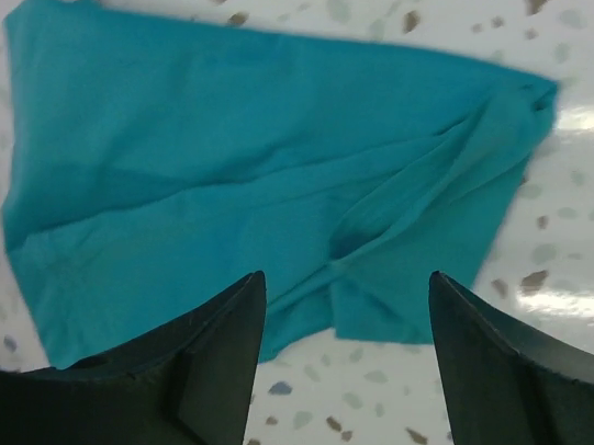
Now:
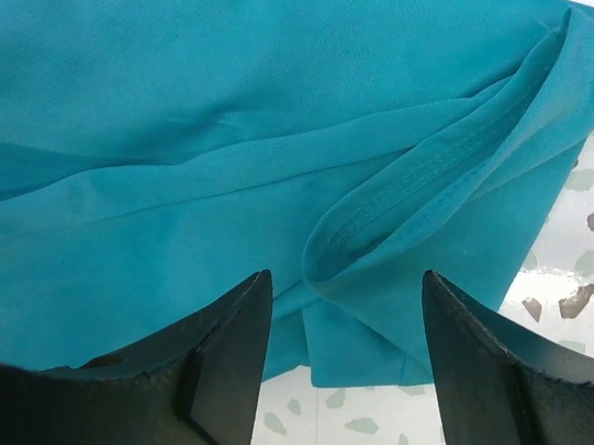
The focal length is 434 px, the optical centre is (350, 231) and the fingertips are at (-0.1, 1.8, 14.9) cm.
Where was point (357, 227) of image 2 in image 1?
[363, 226]
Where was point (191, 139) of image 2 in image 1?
[256, 166]
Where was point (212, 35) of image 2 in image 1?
[270, 101]
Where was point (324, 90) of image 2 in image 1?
[343, 132]
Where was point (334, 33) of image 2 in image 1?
[349, 95]
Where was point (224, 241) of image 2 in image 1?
[275, 234]
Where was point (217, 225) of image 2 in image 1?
[271, 223]
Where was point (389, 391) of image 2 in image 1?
[395, 349]
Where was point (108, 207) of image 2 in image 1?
[201, 212]
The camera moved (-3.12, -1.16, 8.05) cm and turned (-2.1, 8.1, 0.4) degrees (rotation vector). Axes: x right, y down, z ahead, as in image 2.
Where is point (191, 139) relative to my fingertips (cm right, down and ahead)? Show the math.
Same point in image 1: (256, 166)
Lens distortion: small
Corrected for the turn = (256, 166) rotated by (2.1, -8.1, -0.4) degrees = (188, 147)
Disparity in y = 147 - 139 = 8 px, too small to triangulate
Depth: about 18.6 cm
Right of the camera = (x - centre x) * depth / focal length = (191 - 350) * 18.6 / 434 = -6.8 cm
Down from the camera = (y - centre y) * depth / focal length = (139 - 231) * 18.6 / 434 = -3.9 cm
Offset = (right, down, depth) - fingertips = (-6.8, -3.9, 18.6) - (-0.1, 1.8, 14.9) = (-6.7, -5.7, 3.7) cm
If I closed now, would that point be between the fingertips? no
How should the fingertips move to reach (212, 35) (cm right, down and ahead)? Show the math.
Same point in image 1: (270, 101)
Lens distortion: small
Corrected for the turn = (270, 101) rotated by (2.1, -8.1, -0.4) degrees = (202, 79)
Disparity in y = 79 - 35 = 44 px
Pixels from centre = 79 - 231 = -152 px
Depth = (focal length * move down - pixels from centre * move ahead) / disparity = (434 * (-1.16) - (-152) * 8.05) / 44 = (-503.44 - (-1223.6)) / 44 = 720.16 / 44 = 16.4 cm
Right of the camera = (x - centre x) * depth / focal length = (212 - 350) * 16.4 / 434 = -5.2 cm
Down from the camera = (y - centre y) * depth / focal length = (35 - 231) * 16.4 / 434 = -7.4 cm
Offset = (right, down, depth) - fingertips = (-5.2, -7.4, 16.4) - (-0.1, 1.8, 14.9) = (-5.1, -9.2, 1.5) cm
If I closed now, would that point be between the fingertips? no
